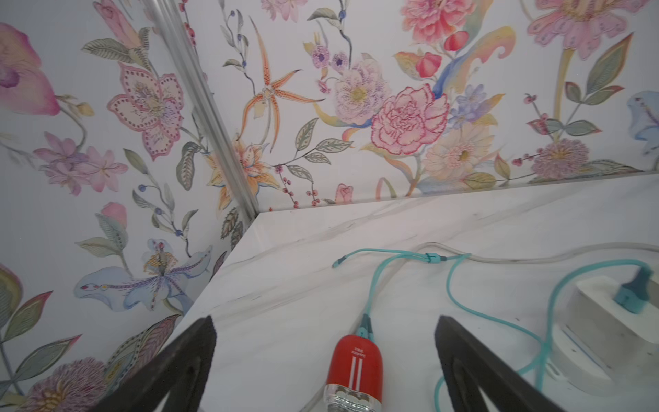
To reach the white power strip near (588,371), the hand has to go right.
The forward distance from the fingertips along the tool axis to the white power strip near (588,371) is 5.4 centimetres.
